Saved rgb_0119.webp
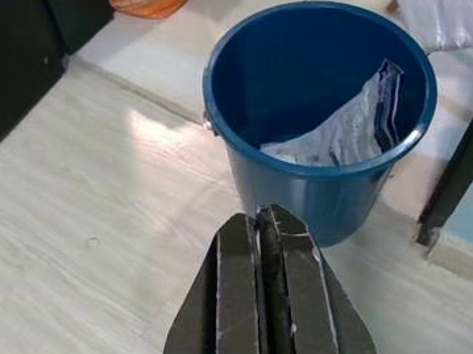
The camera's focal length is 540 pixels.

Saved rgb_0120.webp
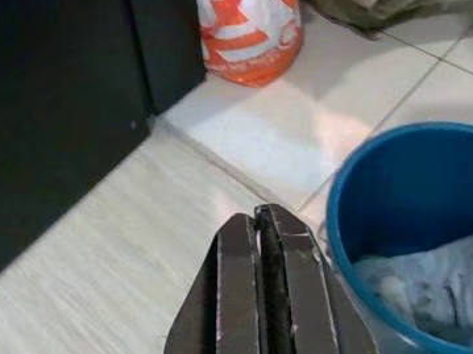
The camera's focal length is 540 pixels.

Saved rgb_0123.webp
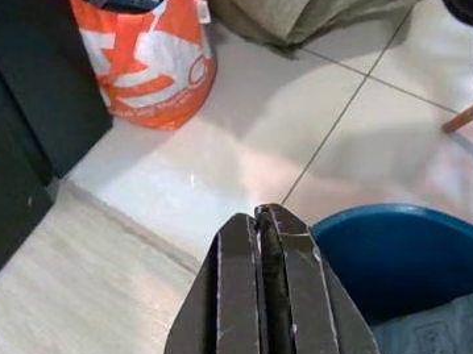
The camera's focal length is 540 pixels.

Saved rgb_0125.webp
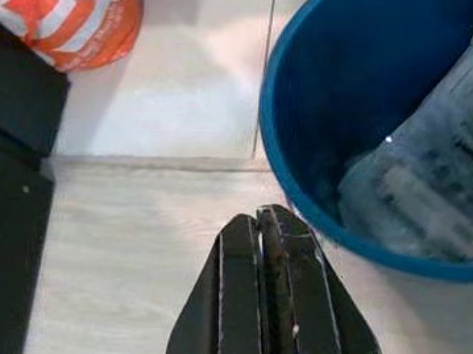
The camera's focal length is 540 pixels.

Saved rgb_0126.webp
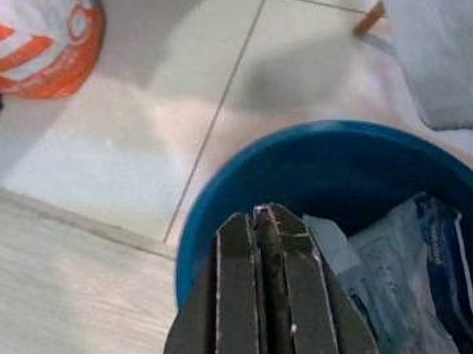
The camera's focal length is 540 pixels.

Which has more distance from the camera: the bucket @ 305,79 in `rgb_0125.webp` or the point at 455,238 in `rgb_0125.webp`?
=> point at 455,238 in `rgb_0125.webp`
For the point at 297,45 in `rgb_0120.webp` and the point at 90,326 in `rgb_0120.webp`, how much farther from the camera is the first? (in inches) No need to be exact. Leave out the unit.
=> 11
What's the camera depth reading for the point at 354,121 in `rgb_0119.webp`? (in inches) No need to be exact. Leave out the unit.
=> 32
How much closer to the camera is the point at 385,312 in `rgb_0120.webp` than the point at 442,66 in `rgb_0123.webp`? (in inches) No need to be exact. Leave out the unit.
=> 20
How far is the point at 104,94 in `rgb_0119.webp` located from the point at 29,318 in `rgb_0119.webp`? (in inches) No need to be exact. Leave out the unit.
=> 18
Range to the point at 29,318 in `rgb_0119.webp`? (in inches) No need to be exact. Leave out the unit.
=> 33
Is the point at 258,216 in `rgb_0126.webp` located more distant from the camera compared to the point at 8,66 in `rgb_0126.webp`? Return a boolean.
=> false
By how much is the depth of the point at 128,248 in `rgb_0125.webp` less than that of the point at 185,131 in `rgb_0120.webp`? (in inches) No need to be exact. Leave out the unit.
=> 11
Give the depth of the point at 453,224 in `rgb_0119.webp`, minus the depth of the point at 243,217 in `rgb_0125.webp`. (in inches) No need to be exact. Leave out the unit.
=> 26
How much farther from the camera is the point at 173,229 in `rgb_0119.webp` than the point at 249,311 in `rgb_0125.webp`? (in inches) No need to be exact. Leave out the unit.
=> 33
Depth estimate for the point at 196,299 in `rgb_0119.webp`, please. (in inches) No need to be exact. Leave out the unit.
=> 3
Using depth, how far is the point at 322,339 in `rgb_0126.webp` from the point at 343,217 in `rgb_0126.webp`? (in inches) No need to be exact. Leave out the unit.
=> 22
